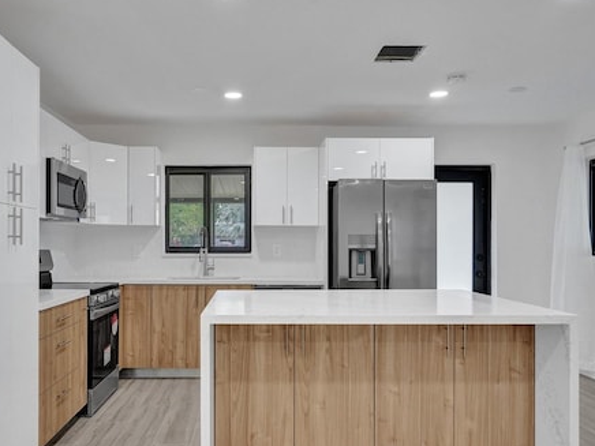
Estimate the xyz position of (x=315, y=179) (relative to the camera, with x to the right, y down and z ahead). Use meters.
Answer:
(0.17, -0.41, 5.06)

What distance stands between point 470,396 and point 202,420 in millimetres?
1312

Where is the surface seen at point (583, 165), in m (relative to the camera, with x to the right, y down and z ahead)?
(2.59, -0.51, 5.07)

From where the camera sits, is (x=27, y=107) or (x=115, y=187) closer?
(x=27, y=107)

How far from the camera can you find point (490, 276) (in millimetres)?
5579

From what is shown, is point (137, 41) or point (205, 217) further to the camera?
point (205, 217)

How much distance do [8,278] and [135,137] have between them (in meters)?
3.17

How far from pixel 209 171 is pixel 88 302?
2137 millimetres

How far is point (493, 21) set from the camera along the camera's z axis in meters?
3.01

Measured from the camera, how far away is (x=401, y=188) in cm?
477

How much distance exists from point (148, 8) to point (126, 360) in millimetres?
3099

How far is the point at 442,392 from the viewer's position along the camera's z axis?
2596mm

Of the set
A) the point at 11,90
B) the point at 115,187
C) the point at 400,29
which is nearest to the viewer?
the point at 11,90

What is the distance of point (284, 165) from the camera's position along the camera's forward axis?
5044 millimetres

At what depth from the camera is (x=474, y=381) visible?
2.60m

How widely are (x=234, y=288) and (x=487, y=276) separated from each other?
8.86 feet

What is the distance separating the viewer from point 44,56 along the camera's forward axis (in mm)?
3317

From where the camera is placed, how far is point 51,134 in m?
3.57

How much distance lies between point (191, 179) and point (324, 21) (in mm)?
2782

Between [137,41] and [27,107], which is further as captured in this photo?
[137,41]

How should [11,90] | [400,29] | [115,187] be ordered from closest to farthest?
[11,90], [400,29], [115,187]

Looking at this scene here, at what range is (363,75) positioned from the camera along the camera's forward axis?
3854 mm

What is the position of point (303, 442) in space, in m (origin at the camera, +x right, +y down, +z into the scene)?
(0.03, 1.08, 2.52)
